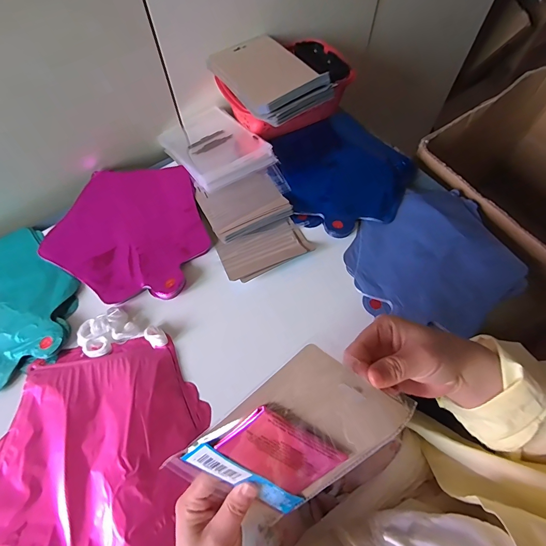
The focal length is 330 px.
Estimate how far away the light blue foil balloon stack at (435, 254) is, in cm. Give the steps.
Edge pixels: (367, 220), (462, 337)
Real size: about 21.5 cm
Apparent size = sqrt((462 - 367)^2 + (337 - 220)^2) = 151 px
Distance = focal length * real size / apparent size = 330 * 21.5 / 151 = 47.0 cm
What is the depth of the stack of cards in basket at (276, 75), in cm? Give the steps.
Edge pixels: (213, 53), (304, 110)
Real size: about 16.6 cm
Apparent size = sqrt((304 - 213)^2 + (110 - 53)^2) = 107 px
Distance = focal length * real size / apparent size = 330 * 16.6 / 107 = 51.2 cm
